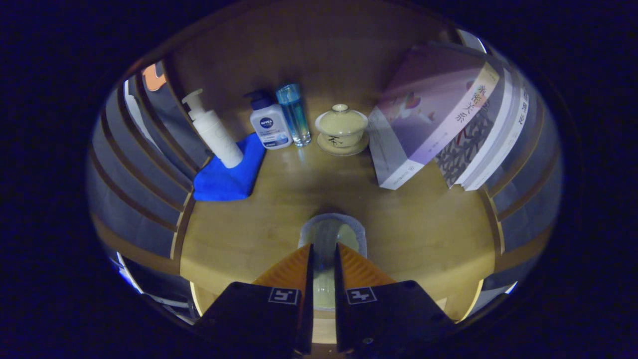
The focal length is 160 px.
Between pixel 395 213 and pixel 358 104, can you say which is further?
pixel 358 104

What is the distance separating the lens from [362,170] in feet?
0.766

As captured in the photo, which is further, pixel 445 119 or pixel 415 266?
pixel 415 266

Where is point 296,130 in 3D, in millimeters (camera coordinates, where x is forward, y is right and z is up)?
(250, -44, 97)

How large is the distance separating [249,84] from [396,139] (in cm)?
24.7

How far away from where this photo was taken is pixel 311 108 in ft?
0.823

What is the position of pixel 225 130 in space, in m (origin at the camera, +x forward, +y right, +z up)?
(0.216, -0.163, 0.096)

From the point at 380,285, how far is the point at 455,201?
0.670ft

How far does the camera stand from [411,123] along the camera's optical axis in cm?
15.2

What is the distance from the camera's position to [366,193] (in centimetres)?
20.9

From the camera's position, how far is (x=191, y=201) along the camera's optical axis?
225mm

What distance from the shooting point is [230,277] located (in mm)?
151

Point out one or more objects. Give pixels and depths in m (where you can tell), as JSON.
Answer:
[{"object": "wooden countertop", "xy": [423, 230], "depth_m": 0.165}, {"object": "lidded teacup", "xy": [342, 131], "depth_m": 0.208}, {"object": "wooden desk", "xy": [279, 210], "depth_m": 0.211}, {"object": "pale translucent glass cup", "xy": [331, 233]}, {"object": "pump bottle", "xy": [213, 131], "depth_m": 0.195}]

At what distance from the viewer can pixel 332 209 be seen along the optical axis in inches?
7.96

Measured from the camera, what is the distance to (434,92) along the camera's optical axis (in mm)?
108

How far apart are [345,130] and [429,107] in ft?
0.388

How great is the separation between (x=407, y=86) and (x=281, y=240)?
28.4 cm

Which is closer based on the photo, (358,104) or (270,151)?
(358,104)
